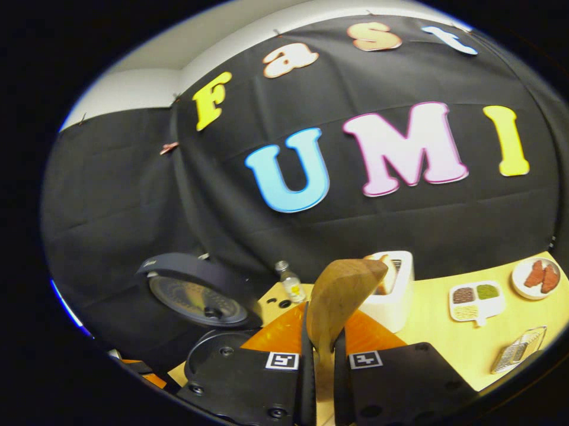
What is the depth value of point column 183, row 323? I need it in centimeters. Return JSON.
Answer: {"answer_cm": 45.9}
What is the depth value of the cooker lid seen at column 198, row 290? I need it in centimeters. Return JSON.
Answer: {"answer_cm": 28.5}
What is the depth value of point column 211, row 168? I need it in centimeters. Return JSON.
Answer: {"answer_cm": 84.1}
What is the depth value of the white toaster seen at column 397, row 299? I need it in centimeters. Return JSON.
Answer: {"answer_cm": 28.2}
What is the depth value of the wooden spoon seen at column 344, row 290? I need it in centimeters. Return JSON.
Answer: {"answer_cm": 7.0}
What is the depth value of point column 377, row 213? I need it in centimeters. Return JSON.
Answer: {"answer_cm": 55.7}
